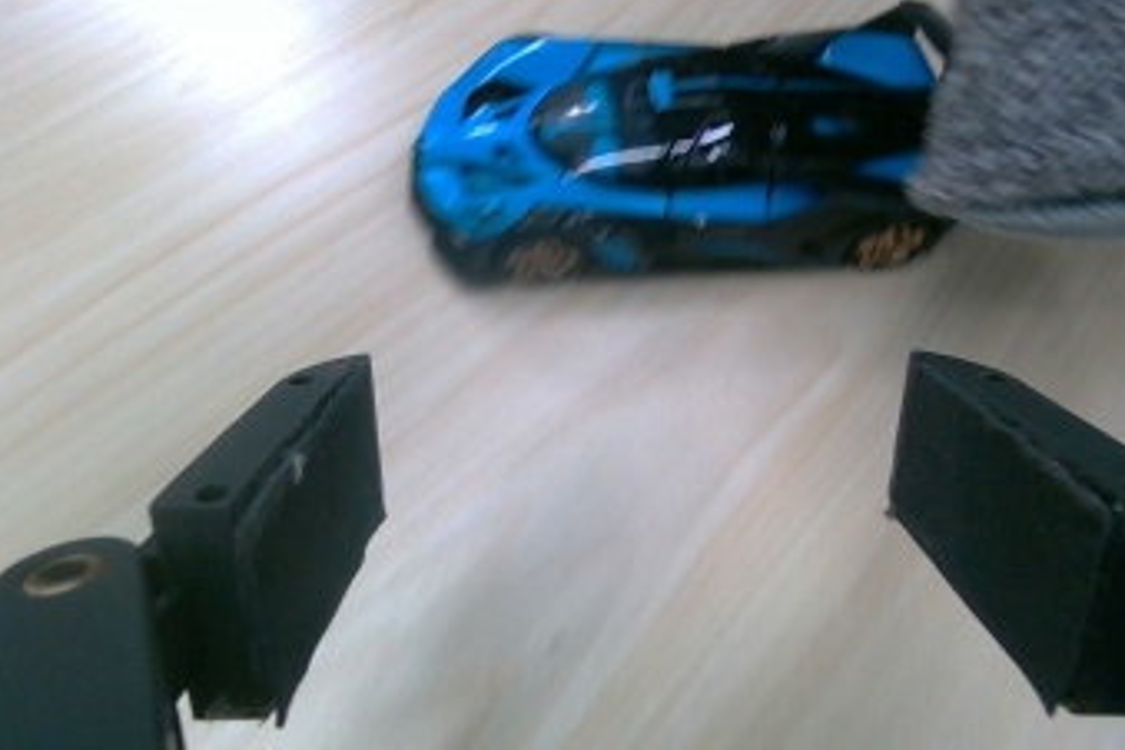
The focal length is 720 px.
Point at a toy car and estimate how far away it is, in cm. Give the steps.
Location: (622, 157)
Edge pixels: (679, 43), (688, 265)
Apparent span = √((688 − 679)² + (265 − 43)²) = 222 px
Physical span ≈ 5.8 cm
Depth = focal length × physical span ÷ apparent span = 720 × 5.8 ÷ 222 = 18.8 cm
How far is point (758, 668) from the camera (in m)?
0.146
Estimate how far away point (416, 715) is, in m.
0.139
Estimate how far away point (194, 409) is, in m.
0.167
